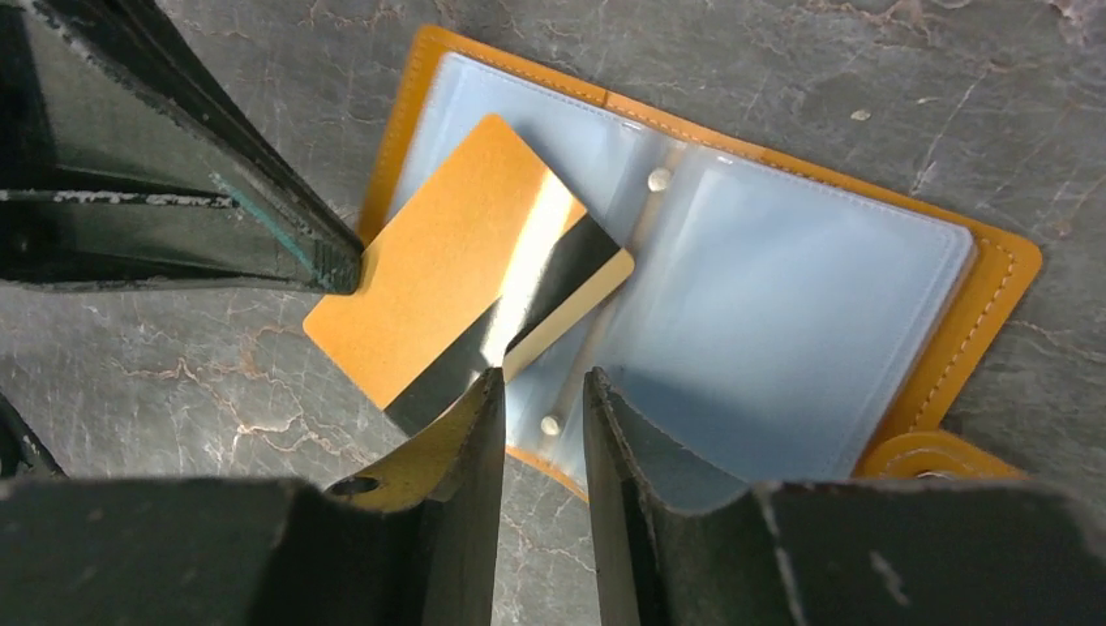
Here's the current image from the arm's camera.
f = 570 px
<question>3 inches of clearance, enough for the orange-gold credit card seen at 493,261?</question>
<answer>Yes</answer>
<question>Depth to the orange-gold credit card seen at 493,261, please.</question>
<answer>14.6 centimetres</answer>
